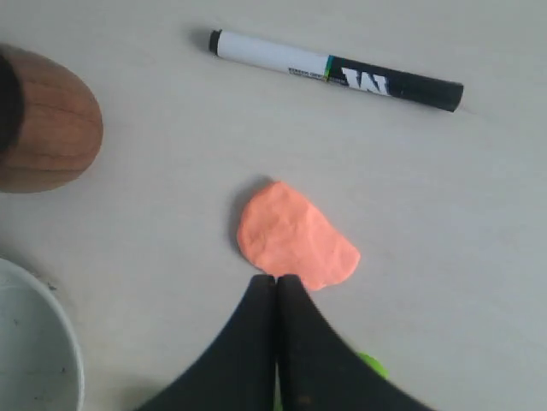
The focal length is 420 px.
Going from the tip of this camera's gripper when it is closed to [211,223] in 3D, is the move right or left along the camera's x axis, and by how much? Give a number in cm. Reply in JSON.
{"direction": "left", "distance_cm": 3.8}

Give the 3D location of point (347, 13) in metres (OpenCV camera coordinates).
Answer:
(0.045, -0.106, 0.256)

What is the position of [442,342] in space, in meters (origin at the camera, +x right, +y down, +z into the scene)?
(0.096, 0.087, 0.240)

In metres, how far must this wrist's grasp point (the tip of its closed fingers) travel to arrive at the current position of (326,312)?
0.136

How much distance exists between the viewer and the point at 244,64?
0.849 feet

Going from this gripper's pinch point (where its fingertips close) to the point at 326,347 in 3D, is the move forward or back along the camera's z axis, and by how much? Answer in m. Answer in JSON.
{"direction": "back", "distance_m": 0.041}

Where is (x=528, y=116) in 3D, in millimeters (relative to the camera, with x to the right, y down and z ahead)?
(147, -41, 243)

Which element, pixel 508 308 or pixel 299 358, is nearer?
pixel 299 358

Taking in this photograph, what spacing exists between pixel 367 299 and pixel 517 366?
0.088 metres

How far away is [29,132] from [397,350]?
0.220 meters

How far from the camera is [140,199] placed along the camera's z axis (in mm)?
259

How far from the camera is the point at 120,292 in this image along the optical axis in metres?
0.257

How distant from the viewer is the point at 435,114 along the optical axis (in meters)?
0.248

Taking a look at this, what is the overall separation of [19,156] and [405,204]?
0.199 metres

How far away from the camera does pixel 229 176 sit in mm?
255

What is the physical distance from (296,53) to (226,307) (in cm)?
15.4

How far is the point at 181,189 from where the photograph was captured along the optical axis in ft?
0.844

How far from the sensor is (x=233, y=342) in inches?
3.20

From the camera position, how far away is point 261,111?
0.840 feet

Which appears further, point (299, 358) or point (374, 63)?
point (374, 63)

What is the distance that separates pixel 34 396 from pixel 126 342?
0.061 metres

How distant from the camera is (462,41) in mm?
249

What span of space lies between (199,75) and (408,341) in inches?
7.85

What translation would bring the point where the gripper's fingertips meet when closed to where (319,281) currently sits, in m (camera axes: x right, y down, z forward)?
(0.025, 0.019, 0.122)
